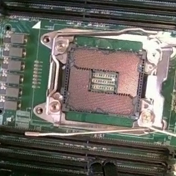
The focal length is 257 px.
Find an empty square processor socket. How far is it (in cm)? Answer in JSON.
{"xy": [100, 76], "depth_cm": 19.6}
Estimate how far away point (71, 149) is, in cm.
19.7
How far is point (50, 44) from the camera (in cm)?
19.7
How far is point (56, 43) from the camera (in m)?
0.19
